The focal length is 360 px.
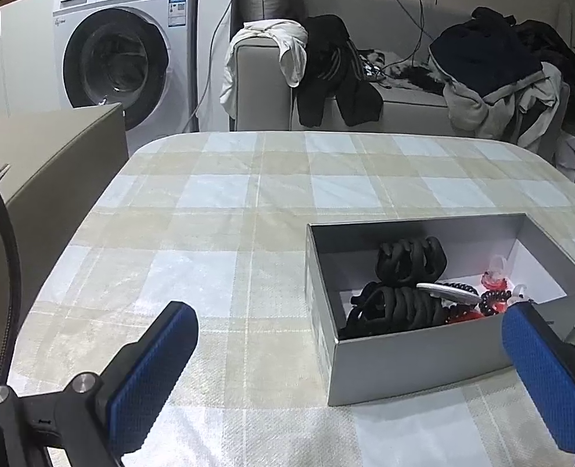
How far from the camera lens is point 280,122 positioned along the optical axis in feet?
3.64

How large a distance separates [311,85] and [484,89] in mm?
625

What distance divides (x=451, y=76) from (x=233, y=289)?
48.09 inches

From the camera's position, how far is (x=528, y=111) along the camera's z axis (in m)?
1.10

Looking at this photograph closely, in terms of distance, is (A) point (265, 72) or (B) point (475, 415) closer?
(B) point (475, 415)

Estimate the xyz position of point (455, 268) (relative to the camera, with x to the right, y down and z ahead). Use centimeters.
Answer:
(13.4, 3.0, 26.6)

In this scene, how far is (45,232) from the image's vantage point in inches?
13.53

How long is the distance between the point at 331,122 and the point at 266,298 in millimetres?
938

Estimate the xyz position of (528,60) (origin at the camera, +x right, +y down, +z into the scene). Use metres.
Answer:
(0.889, -0.653, 1.007)

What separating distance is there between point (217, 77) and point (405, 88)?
0.70 meters

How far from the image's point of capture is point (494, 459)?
0.15 meters

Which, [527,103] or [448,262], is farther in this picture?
[527,103]

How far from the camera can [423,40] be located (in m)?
1.35

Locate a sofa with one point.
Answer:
[407,99]

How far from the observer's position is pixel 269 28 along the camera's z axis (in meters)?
1.01

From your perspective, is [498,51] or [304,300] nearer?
[304,300]

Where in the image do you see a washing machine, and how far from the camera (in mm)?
(123,51), 1146 mm

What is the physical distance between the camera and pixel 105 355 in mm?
213

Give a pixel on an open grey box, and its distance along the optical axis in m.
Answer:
[407,367], 0.174 m

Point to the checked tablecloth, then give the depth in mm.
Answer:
(245, 215), 355 mm

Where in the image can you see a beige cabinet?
(29, 179)

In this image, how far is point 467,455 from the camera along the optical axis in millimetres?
153
